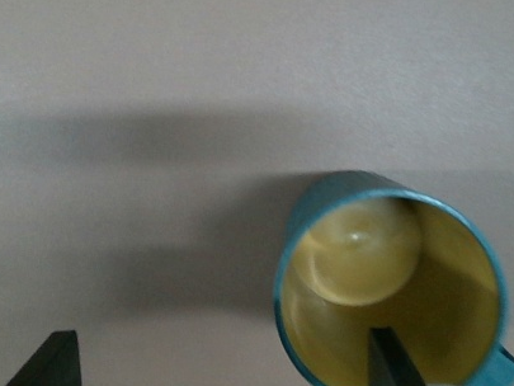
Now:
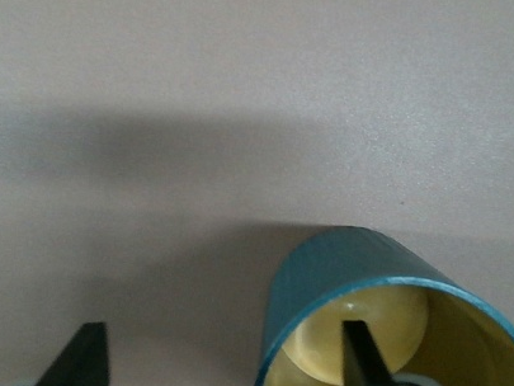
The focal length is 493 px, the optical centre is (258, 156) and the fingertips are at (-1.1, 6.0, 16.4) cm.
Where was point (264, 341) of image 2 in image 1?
[283, 274]
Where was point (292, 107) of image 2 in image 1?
[289, 73]
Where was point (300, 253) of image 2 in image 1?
[306, 197]
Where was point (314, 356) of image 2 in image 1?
[327, 281]
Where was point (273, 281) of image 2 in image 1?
[285, 221]
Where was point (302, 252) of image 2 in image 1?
[308, 196]
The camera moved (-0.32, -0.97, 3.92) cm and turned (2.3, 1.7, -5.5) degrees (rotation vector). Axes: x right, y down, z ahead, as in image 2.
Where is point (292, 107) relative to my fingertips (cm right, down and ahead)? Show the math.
Same point in image 1: (289, 73)
Lens distortion: small
Without the rotation = (289, 73) rotated by (-2.3, -1.7, 5.5) degrees = (281, 96)
Disparity in x = 281 - 292 = -11 px
Pixels from centre = 281 - 258 = 23 px
Depth = (focal length * move right - pixels from centre * move ahead) / disparity = (493 * (-0.32) - 23 * 3.92) / (-11) = (-157.76 - 90.16) / (-11) = -247.92 / (-11) = 22.5 cm
Right of the camera = (x - centre x) * depth / focal length = (292 - 258) * 22.5 / 493 = 1.6 cm
Down from the camera = (y - centre y) * depth / focal length = (107 - 156) * 22.5 / 493 = -2.2 cm
From the fingertips = (right, down, depth) - fingertips = (1.6, -2.2, 22.5) - (-1.1, 6.0, 16.4) = (2.7, -8.2, 6.1) cm
Would closing now pinch that exact spot? no
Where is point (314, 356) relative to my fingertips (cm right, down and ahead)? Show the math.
Same point in image 1: (327, 281)
Lens distortion: small
Without the rotation = (327, 281) rotated by (-2.3, -1.7, 5.5) degrees = (300, 307)
Disparity in y = 307 - 356 = -49 px
Pixels from centre = 307 - 156 = 151 px
Depth = (focal length * move down - pixels from centre * move ahead) / disparity = (493 * (-0.97) - 151 * 3.92) / (-49) = (-478.21 - 591.92) / (-49) = -1070.13 / (-49) = 21.8 cm
Right of the camera = (x - centre x) * depth / focal length = (314 - 258) * 21.8 / 493 = 2.5 cm
Down from the camera = (y - centre y) * depth / focal length = (356 - 156) * 21.8 / 493 = 8.8 cm
From the fingertips = (right, down, depth) - fingertips = (2.5, 8.8, 21.8) - (-1.1, 6.0, 16.4) = (3.6, 2.8, 5.4) cm
Would closing now pinch that exact spot? no
